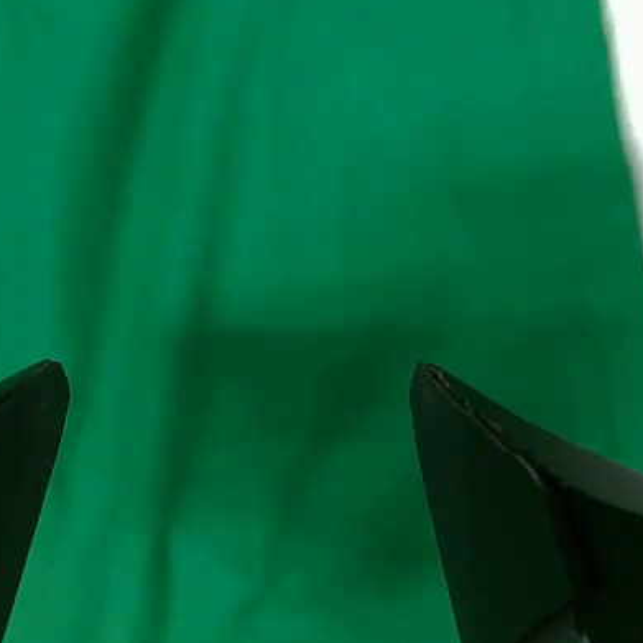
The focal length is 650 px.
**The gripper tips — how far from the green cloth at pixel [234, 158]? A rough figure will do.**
roughly 69 mm

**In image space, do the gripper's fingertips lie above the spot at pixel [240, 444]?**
yes

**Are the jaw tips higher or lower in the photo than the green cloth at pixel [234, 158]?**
lower

